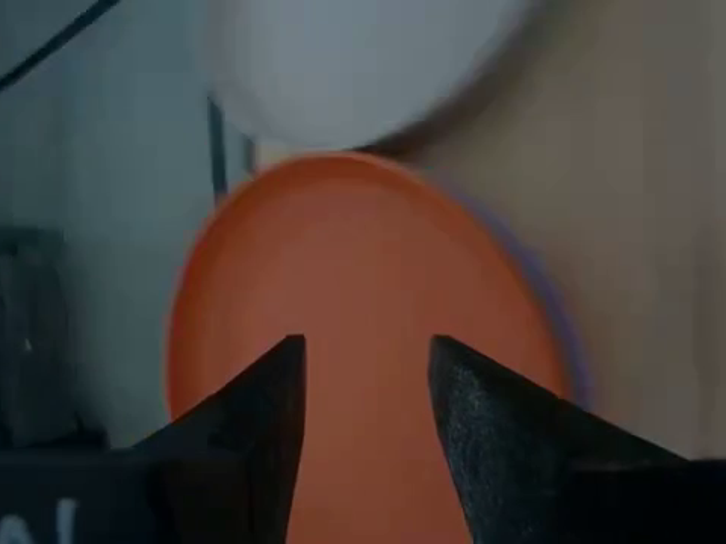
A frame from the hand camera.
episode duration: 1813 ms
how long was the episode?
1813 ms

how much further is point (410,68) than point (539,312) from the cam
That's about 4.8 cm.

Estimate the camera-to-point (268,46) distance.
26.5 cm or so.

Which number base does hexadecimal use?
Base 16

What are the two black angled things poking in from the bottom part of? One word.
gripper

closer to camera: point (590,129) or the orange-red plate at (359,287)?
Point (590,129) is closer to the camera.

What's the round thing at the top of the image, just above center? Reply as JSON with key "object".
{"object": "white plate"}

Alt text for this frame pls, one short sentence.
A dim, blurry view of round dishes on a surface, seen between two dark gripper fingers.

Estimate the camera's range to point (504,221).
Roughly 19.6 cm.

